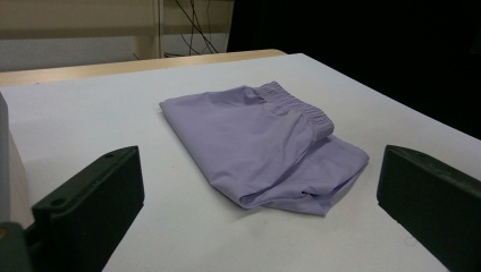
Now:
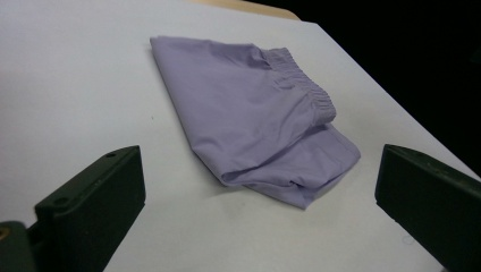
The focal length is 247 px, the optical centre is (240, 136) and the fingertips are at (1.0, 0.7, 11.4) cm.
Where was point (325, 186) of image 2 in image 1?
[337, 191]
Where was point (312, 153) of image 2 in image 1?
[320, 164]
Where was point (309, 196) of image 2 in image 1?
[325, 203]
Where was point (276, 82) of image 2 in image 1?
[272, 111]
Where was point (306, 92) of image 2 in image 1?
[301, 113]
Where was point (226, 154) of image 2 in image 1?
[240, 181]
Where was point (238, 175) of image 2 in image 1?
[255, 197]
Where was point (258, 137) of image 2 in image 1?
[265, 161]
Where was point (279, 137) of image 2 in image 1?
[285, 157]
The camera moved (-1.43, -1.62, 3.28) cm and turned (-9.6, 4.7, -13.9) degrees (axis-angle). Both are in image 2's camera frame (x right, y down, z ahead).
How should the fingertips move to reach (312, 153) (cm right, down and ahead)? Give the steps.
In image 1: (320, 164)
Lens distortion: small
With the camera's turn undone = (320, 164) rotated by (9.6, -4.7, 13.9) degrees = (294, 138)
Disparity in x = 294 - 312 = -18 px
Pixels from centre = 294 - 240 = 54 px
Depth = (focal length * move right - pixels from centre * move ahead) / disparity = (247 * (-1.43) - 54 * 3.28) / (-18) = (-353.21 - 177.12) / (-18) = -530.33 / (-18) = 29.5 cm
Right of the camera = (x - centre x) * depth / focal length = (312 - 240) * 29.5 / 247 = 8.6 cm
Down from the camera = (y - centre y) * depth / focal length = (153 - 136) * 29.5 / 247 = 2.0 cm
Offset = (right, down, depth) - fingertips = (8.6, 2.0, 29.5) - (1.0, 0.7, 11.4) = (7.6, 1.3, 18.1) cm
Is that point where the fingertips would close? no
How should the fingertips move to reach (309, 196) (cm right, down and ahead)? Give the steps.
In image 1: (325, 203)
Lens distortion: small
With the camera's turn undone = (325, 203) rotated by (9.6, -4.7, 13.9) degrees = (288, 174)
Disparity in y = 174 - 196 = -22 px
Pixels from centre = 174 - 136 = 38 px
Depth = (focal length * move down - pixels from centre * move ahead) / disparity = (247 * (-1.62) - 38 * 3.28) / (-22) = (-400.14 - 124.64) / (-22) = -524.78 / (-22) = 23.9 cm
Right of the camera = (x - centre x) * depth / focal length = (309 - 240) * 23.9 / 247 = 6.7 cm
Down from the camera = (y - centre y) * depth / focal length = (196 - 136) * 23.9 / 247 = 5.8 cm
Offset = (right, down, depth) - fingertips = (6.7, 5.8, 23.9) - (1.0, 0.7, 11.4) = (5.7, 5.1, 12.5) cm
Is that point where the fingertips would close? no
